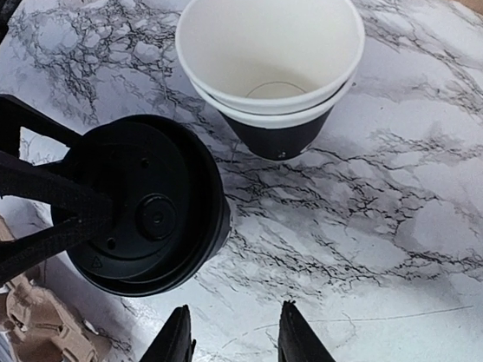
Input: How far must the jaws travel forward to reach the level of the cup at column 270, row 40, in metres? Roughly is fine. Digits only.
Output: 0.14
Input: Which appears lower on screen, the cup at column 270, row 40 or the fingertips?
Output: the fingertips
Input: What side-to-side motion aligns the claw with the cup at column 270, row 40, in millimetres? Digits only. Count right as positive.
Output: 25
